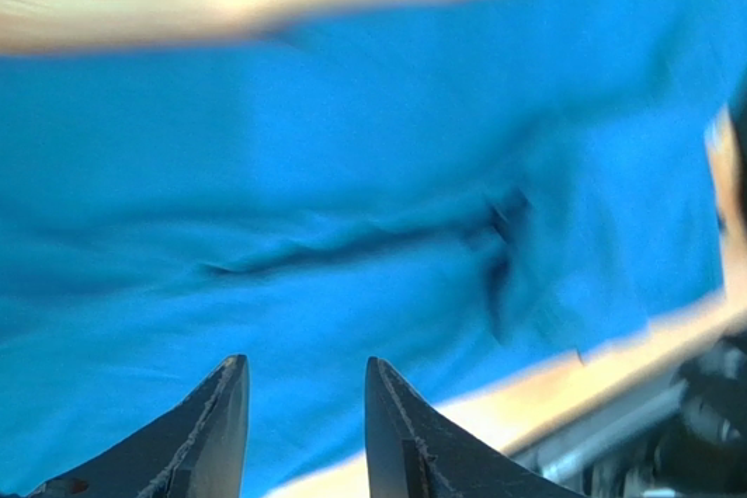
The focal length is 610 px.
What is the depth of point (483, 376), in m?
0.346
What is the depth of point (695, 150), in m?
0.395
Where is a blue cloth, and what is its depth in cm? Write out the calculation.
Position in the image: (398, 184)
Opposite edges: (222, 46), (276, 484)
Apparent span = √((276 - 222)² + (484 - 46)²) = 441 px
True span ≈ 19.0 cm
Depth = focal length × true span / apparent span = 610 × 19.0 / 441 = 26.3 cm
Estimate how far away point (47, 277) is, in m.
0.209
